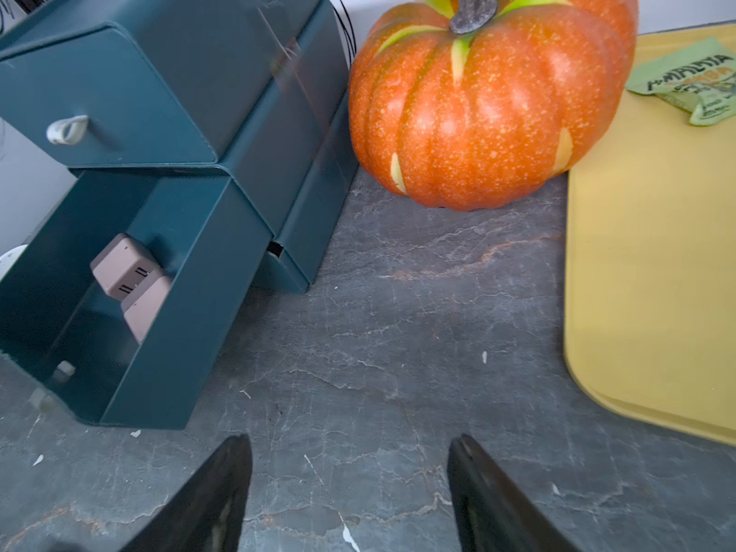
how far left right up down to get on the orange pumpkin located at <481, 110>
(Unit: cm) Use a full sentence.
The horizontal and vertical correction to target the orange pumpkin located at <481, 110> is 8.7cm to the right and 8.8cm up.

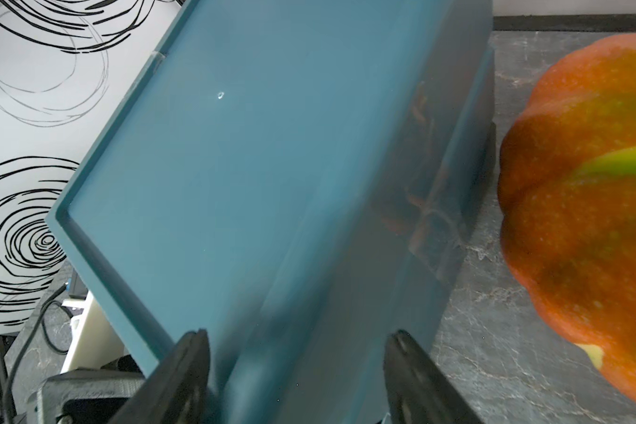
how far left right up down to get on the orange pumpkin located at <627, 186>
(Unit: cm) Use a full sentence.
The horizontal and vertical correction to target the orange pumpkin located at <627, 186> is 14.7cm to the right and 1.8cm up.

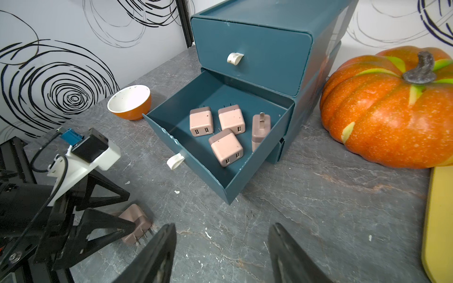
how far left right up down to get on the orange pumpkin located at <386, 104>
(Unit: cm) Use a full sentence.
The horizontal and vertical correction to target the orange pumpkin located at <386, 104> is 24.1cm to the right and 2.8cm up.

